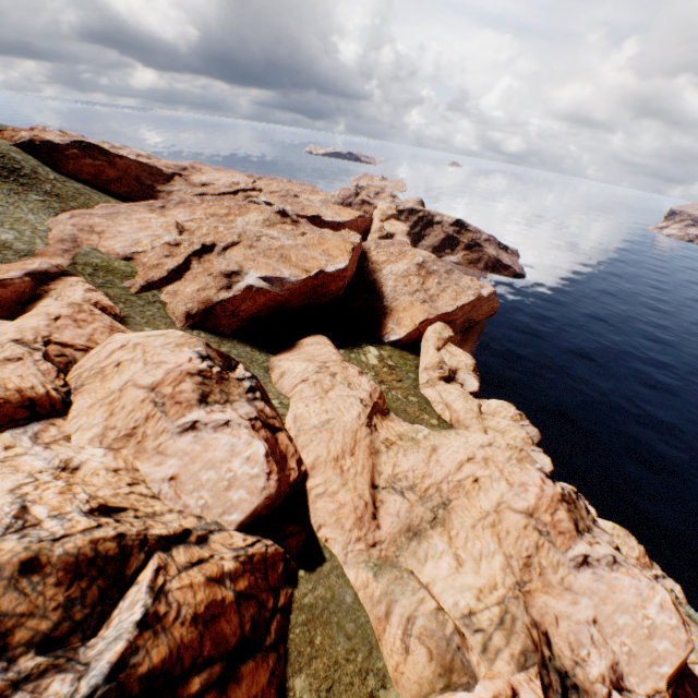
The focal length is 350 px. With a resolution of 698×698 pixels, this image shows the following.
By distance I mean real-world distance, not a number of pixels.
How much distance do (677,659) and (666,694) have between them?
186 cm

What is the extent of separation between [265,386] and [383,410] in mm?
11191

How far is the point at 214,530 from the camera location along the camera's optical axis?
1750 centimetres

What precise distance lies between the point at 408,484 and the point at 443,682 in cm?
1086

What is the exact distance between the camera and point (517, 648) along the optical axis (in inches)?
690

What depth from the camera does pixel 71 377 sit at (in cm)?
2353

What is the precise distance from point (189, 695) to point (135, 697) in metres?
1.96

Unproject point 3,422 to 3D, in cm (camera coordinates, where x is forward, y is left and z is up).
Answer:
(1862, 1842, -393)

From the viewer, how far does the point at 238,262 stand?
4041cm

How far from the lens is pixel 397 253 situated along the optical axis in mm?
67438

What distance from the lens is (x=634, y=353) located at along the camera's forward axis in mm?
62500

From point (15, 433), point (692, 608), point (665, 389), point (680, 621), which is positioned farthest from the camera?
point (665, 389)

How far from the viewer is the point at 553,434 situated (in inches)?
1666

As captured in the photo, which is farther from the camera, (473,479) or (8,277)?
(8,277)

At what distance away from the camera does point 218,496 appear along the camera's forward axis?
19.0 metres

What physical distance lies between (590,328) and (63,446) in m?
80.6

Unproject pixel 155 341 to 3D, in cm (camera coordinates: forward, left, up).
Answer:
(2439, 1353, 50)

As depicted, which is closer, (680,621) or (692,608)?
(680,621)

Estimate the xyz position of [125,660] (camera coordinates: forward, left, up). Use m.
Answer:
(9.98, 6.38, -8.90)

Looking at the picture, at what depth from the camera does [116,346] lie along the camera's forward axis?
24266mm

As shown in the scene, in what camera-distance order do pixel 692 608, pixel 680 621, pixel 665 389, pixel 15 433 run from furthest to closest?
1. pixel 665 389
2. pixel 692 608
3. pixel 680 621
4. pixel 15 433

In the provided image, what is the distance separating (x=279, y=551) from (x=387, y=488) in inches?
362

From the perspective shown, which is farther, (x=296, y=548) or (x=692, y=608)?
(x=692, y=608)
